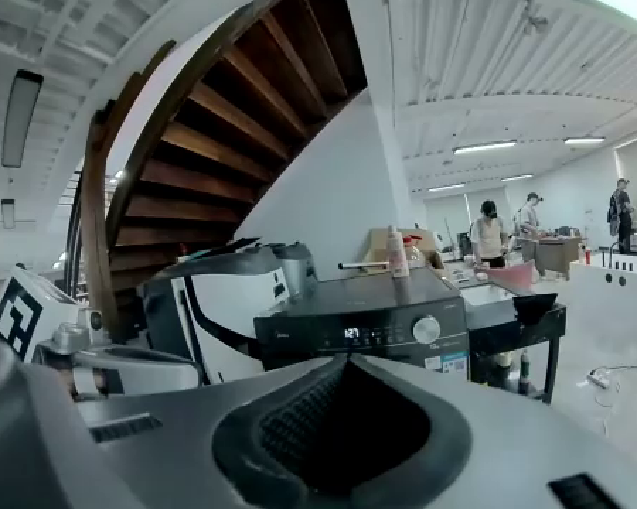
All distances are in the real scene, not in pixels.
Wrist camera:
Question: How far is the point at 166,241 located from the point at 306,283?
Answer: 1.25 m

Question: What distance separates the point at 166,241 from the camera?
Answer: 1.67 m

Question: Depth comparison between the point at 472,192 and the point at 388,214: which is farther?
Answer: the point at 472,192

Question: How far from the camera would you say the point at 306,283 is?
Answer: 1.68 m

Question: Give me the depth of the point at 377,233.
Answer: 1.82 m

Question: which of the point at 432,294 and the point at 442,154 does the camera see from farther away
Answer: the point at 442,154

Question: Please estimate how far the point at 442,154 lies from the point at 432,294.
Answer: 4.49 m

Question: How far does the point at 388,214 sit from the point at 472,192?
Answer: 3.87 m

